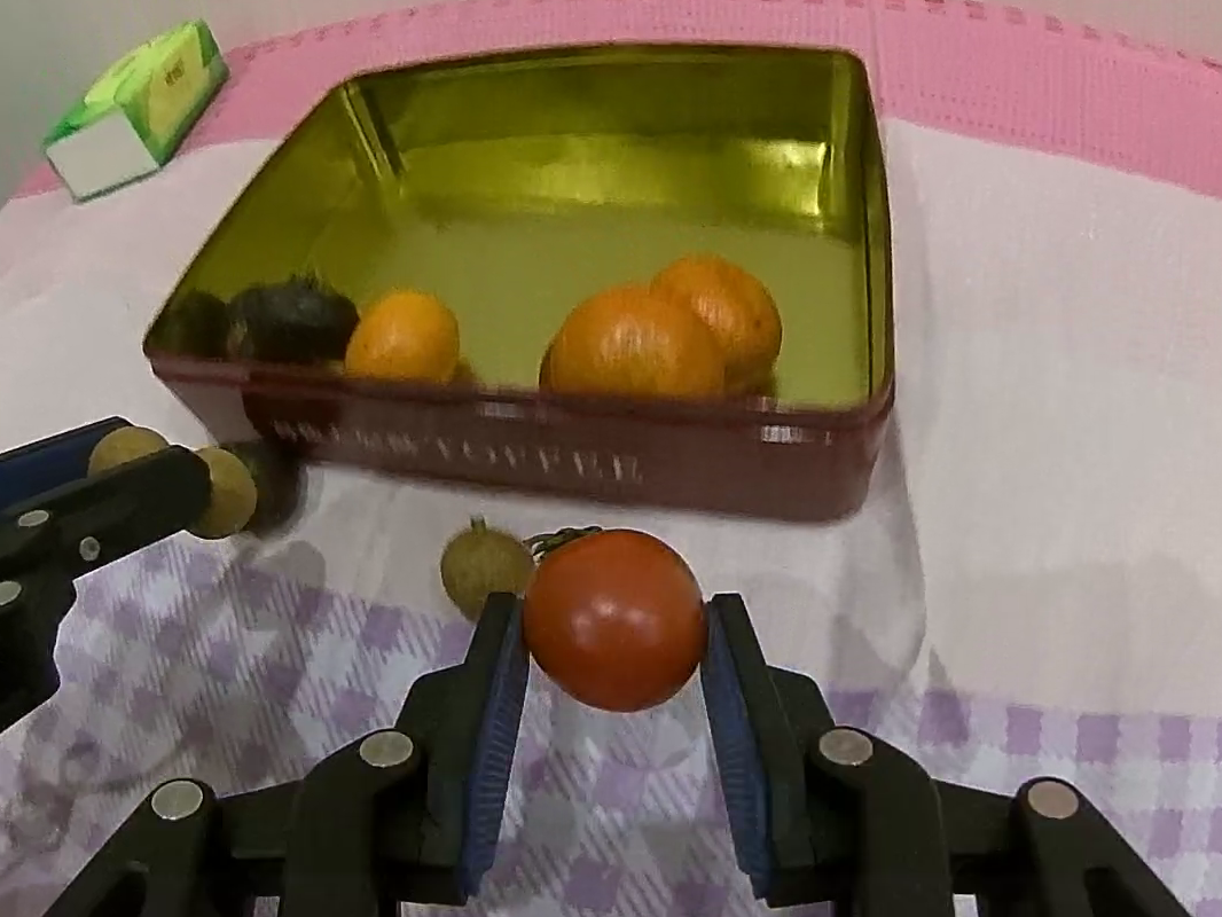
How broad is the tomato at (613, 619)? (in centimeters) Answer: 3 cm wide.
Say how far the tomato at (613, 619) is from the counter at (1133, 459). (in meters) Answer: It comes to 0.18 m.
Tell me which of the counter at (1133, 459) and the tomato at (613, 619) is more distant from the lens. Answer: The counter, it's more distant.
